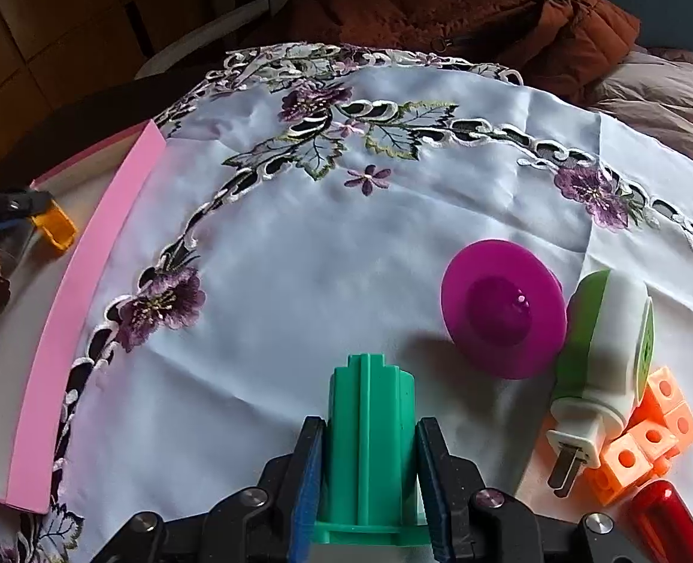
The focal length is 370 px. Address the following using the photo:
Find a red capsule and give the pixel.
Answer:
(677,541)

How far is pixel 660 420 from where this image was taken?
4.11 inches

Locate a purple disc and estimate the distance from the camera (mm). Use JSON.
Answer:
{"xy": [504, 308], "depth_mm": 130}

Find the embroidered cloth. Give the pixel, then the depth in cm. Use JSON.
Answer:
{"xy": [312, 248], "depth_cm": 19.1}

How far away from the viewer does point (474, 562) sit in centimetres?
5.6

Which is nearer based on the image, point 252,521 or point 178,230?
point 252,521

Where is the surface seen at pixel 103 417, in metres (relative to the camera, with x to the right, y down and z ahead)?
(-0.125, 0.063, 0.148)

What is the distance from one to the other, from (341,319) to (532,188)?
0.480 ft

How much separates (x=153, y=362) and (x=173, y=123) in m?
0.26

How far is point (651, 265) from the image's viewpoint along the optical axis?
6.53 inches

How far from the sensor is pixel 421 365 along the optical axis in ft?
0.49

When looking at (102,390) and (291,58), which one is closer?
(102,390)

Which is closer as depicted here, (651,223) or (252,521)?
(252,521)

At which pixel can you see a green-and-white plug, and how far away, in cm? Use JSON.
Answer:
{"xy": [605, 350], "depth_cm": 10.0}

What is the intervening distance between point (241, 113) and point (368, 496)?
30.8 centimetres

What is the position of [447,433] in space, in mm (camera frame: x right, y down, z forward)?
(40, 60, 133)

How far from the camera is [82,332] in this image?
0.599ft

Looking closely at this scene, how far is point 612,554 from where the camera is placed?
44mm

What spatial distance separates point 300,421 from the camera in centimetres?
14.1

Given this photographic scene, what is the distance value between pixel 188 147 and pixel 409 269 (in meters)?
0.22

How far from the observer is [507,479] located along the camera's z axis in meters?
0.12

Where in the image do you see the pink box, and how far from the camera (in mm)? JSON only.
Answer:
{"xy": [72, 320], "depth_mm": 170}
